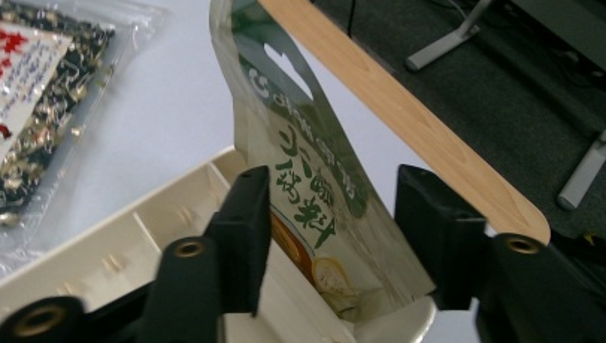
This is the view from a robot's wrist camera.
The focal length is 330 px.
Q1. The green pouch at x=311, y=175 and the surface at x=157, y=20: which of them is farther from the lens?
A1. the surface at x=157, y=20

